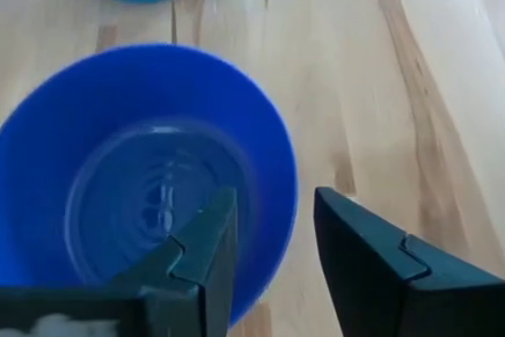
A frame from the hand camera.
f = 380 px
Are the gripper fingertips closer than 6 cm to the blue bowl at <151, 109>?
no
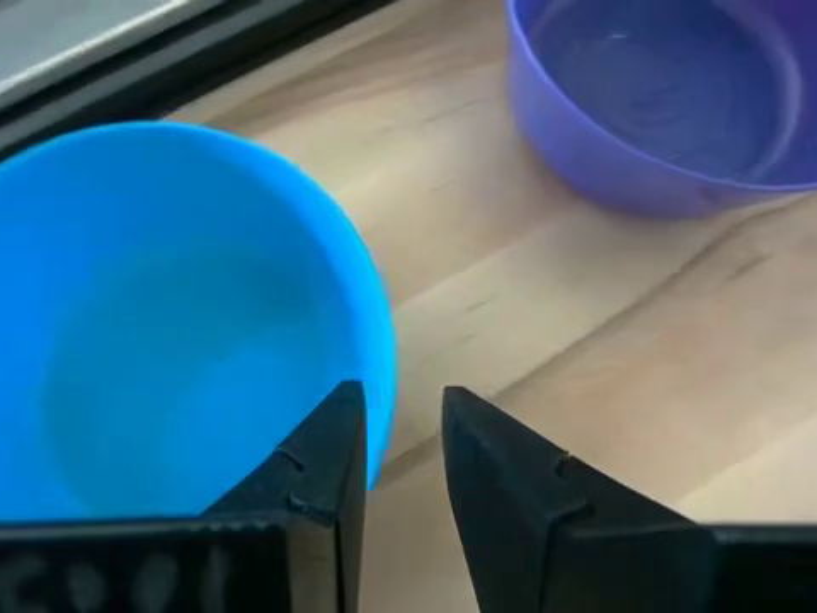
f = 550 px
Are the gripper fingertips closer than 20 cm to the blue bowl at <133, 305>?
yes
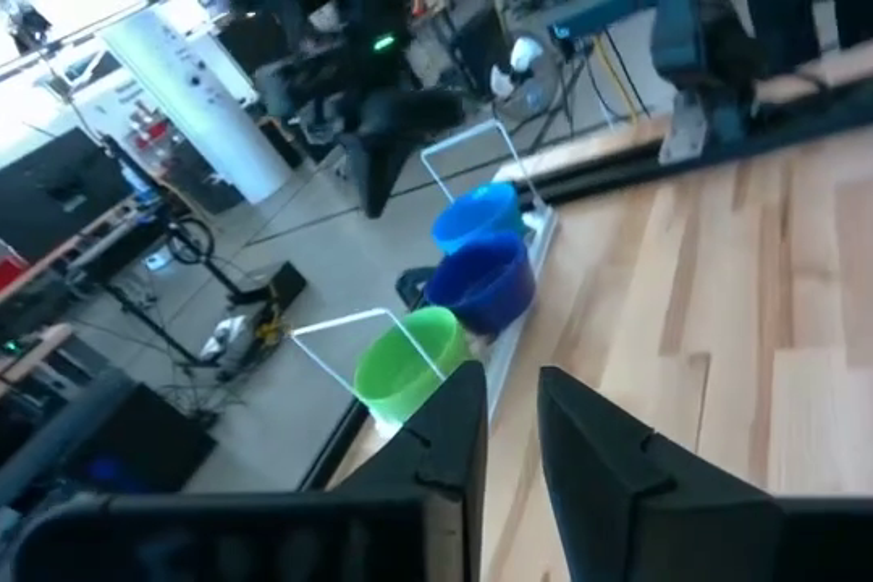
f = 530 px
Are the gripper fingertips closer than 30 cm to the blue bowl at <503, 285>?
no
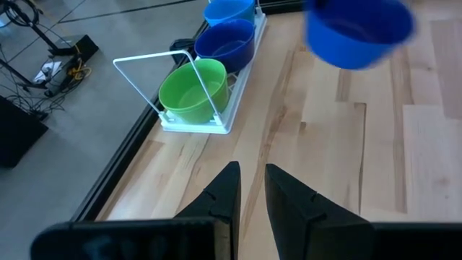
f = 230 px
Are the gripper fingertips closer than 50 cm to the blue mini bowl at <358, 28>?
yes
